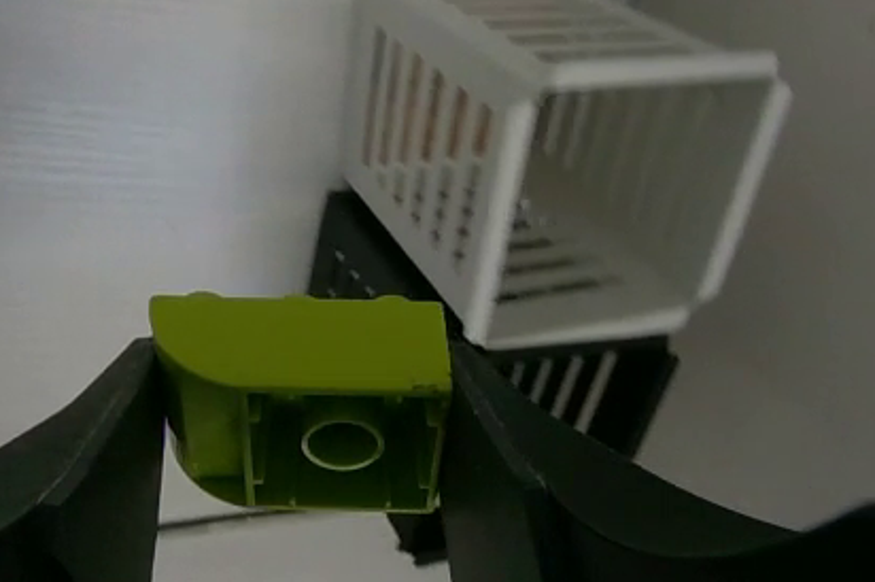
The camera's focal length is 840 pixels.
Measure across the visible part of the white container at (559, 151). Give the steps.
Actual size ≈ 13.0 cm
Edge pixels: (348, 101), (737, 238)
Size in pixels = √((737 - 348)² + (238 - 101)²) = 412 px
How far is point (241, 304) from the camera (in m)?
0.134
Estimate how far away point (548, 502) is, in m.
0.075
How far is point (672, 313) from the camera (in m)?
0.250
